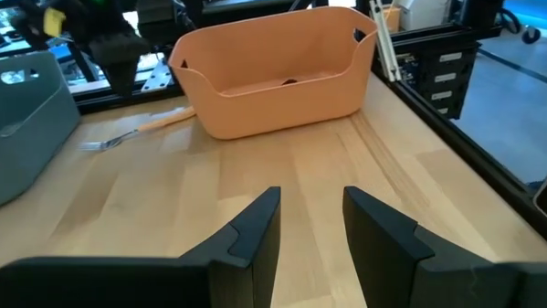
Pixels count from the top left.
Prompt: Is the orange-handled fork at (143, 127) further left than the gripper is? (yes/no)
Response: Yes.

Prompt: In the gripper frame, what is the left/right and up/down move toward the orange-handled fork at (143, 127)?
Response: 24.0 centimeters to the left / 7.9 centimeters down.

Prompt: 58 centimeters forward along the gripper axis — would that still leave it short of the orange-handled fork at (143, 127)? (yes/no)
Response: No.

